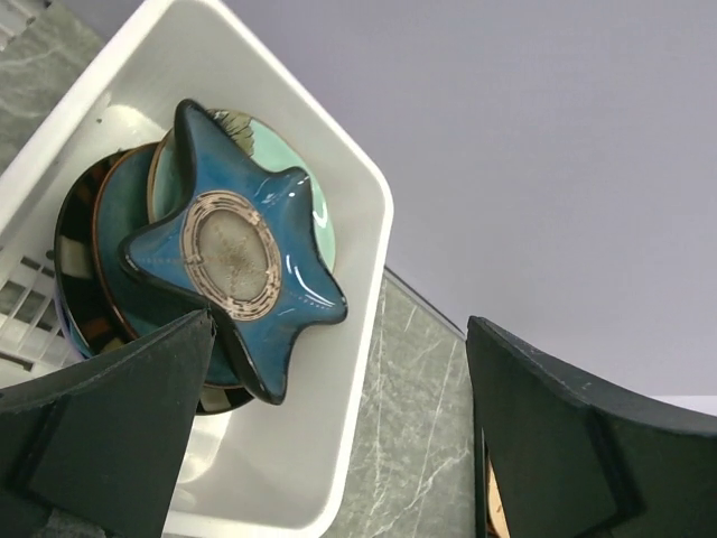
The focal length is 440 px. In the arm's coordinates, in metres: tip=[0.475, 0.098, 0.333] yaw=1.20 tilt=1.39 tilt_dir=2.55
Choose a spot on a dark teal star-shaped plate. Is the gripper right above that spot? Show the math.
Dark teal star-shaped plate: pixel (238, 249)
Where the gripper would land: (52, 392)
Gap right in the image ≈ 0.071 m
Gap up in the image ≈ 0.111 m
Image right, in the arm's axes = (cos(yaw), sin(yaw)) = (cos(1.20), sin(1.20)) = (0.362, 0.932)
Image up, in the arm's axes = (-sin(yaw), cos(yaw)) = (-0.932, 0.362)
Move = gap right * image right + gap up * image up = 0.071 * (0.362, 0.932) + 0.111 * (-0.932, 0.362) = (-0.078, 0.106) m
Goal = tip + move = (0.475, 0.098) + (-0.078, 0.106) = (0.397, 0.204) m
Length of the move = sqrt((-0.078)^2 + 0.106^2) = 0.132 m
Lined up (within 0.02 m)? 0.132 >= 0.02, so no
